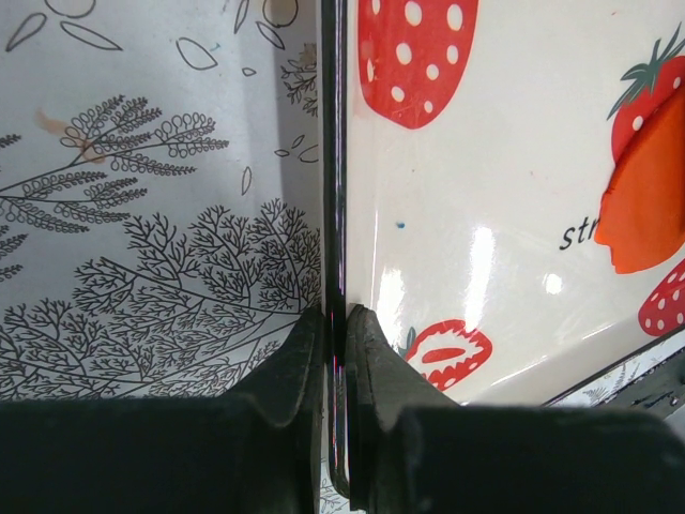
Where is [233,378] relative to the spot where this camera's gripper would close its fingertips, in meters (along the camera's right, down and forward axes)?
(-0.035, 0.019, 0.001)

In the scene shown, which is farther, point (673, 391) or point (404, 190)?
point (673, 391)

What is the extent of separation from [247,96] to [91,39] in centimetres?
3.3

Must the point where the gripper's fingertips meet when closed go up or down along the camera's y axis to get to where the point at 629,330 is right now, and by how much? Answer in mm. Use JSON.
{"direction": "down", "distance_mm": 27}

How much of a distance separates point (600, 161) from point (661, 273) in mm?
132

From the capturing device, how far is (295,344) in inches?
4.12

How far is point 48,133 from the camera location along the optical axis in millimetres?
92

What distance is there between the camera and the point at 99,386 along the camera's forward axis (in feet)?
0.416

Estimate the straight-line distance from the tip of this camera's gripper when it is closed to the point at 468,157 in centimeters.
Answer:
6.7

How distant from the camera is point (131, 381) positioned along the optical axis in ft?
0.430

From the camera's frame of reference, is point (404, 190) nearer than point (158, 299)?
No

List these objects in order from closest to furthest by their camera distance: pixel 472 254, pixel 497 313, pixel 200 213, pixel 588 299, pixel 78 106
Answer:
pixel 78 106, pixel 200 213, pixel 472 254, pixel 497 313, pixel 588 299

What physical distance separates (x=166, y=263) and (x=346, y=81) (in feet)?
0.210

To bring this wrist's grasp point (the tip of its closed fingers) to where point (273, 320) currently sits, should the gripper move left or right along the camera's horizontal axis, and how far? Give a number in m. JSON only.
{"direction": "left", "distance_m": 0.021}

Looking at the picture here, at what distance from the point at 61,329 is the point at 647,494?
4.84 inches

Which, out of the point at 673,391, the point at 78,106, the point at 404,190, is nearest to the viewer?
the point at 78,106

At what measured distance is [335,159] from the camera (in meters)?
0.117

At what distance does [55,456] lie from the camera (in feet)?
0.101

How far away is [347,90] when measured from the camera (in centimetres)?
11.2

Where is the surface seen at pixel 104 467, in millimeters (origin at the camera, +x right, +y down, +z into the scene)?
(-16, 14, 30)

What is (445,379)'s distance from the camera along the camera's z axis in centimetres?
20.8

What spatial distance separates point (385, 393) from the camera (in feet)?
0.254

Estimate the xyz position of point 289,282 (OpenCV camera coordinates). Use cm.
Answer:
(-1.6, 0.8, 14.1)

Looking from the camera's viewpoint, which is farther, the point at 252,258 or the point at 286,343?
the point at 252,258

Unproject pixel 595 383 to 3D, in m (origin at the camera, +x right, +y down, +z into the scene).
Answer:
(0.178, 0.089, 0.319)

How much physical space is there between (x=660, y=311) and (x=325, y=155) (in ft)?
0.962

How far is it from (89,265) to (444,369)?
149 mm
